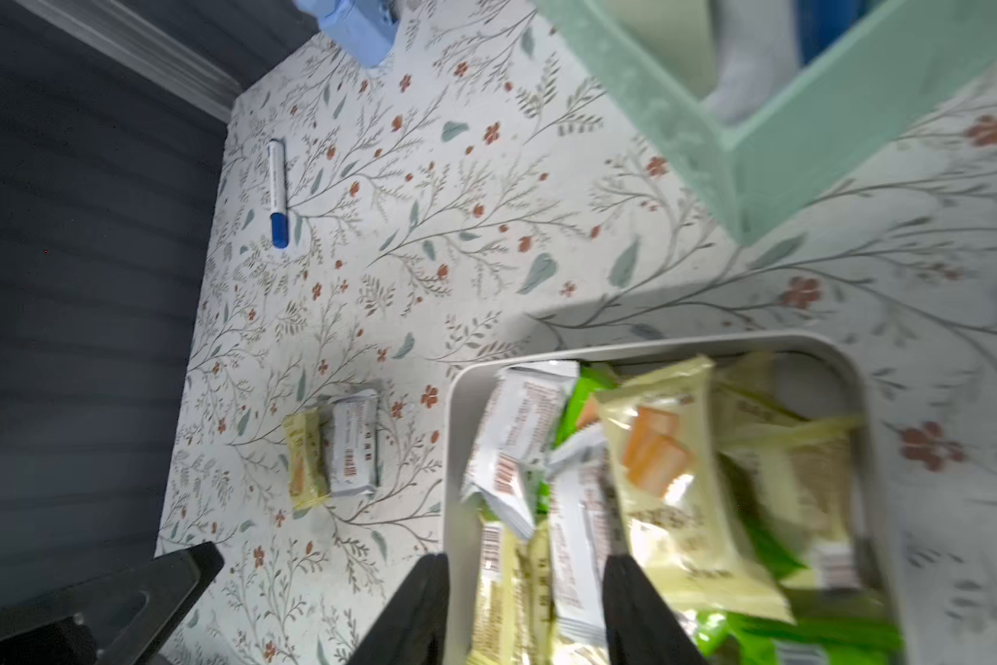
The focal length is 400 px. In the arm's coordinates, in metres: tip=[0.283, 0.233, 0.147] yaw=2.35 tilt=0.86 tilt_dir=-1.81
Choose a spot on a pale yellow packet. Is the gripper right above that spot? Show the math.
Pale yellow packet: at (299, 425)
Going straight down, the gripper lands at: (631, 527)
Gap right in the image: about -0.307 m
Gap up in the image: about 0.048 m
Image right, in the arm's axes = (cos(yaw), sin(yaw)) = (cos(2.35), sin(2.35)) = (-0.703, 0.711)
Image up, in the arm's axes = (-sin(yaw), cos(yaw)) = (-0.711, -0.703)
Move = gap right * image right + gap up * image up = -0.307 * (-0.703, 0.711) + 0.048 * (-0.711, -0.703) = (0.182, -0.252) m
Target = tip + move = (0.283, 0.233) + (0.182, -0.252) = (0.465, -0.019) m
Distance to move = sqrt(0.182^2 + (-0.252)^2) = 0.311 m
Lined up (within 0.02 m)? 0.311 >= 0.02, so no
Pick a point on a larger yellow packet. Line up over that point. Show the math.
Larger yellow packet: at (694, 553)
Going straight down, the gripper lands at: (631, 527)
Gap right in the image: about 0.024 m
Gap up in the image: about -0.007 m
Image right, in the arm's axes = (cos(yaw), sin(yaw)) = (cos(2.35), sin(2.35)) = (-0.703, 0.711)
Image up, in the arm's axes = (-sin(yaw), cos(yaw)) = (-0.711, -0.703)
Move = gap right * image right + gap up * image up = 0.024 * (-0.703, 0.711) + (-0.007) * (-0.711, -0.703) = (-0.012, 0.022) m
Target = tip + move = (0.283, 0.233) + (-0.012, 0.022) = (0.271, 0.255) m
Distance to move = sqrt((-0.012)^2 + 0.022^2) = 0.025 m
Lined up already (within 0.02 m)? 0.025 >= 0.02, so no
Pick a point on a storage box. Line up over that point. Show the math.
Storage box: at (820, 386)
Going straight down, the gripper lands at: (631, 527)
Gap right in the image: about 0.074 m
Gap up in the image: about 0.055 m
Image right, in the arm's axes = (cos(yaw), sin(yaw)) = (cos(2.35), sin(2.35)) = (-0.703, 0.711)
Image up, in the arm's axes = (-sin(yaw), cos(yaw)) = (-0.711, -0.703)
Move = gap right * image right + gap up * image up = 0.074 * (-0.703, 0.711) + 0.055 * (-0.711, -0.703) = (-0.091, 0.014) m
Target = tip + move = (0.283, 0.233) + (-0.091, 0.014) = (0.192, 0.247) m
Distance to move = sqrt((-0.091)^2 + 0.014^2) = 0.092 m
Lined up already (within 0.02 m)? 0.092 >= 0.02, so no
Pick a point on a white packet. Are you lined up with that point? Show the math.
White packet: at (532, 388)
Going straight down, the gripper lands at: (631, 527)
Gap right in the image: about -0.056 m
Gap up in the image: about 0.058 m
Image right, in the arm's axes = (cos(yaw), sin(yaw)) = (cos(2.35), sin(2.35)) = (-0.703, 0.711)
Image up, in the arm's axes = (-sin(yaw), cos(yaw)) = (-0.711, -0.703)
Move = gap right * image right + gap up * image up = -0.056 * (-0.703, 0.711) + 0.058 * (-0.711, -0.703) = (-0.002, -0.081) m
Target = tip + move = (0.283, 0.233) + (-0.002, -0.081) = (0.281, 0.152) m
Distance to move = sqrt((-0.002)^2 + (-0.081)^2) = 0.081 m
Lined up (within 0.02 m)? 0.081 >= 0.02, so no
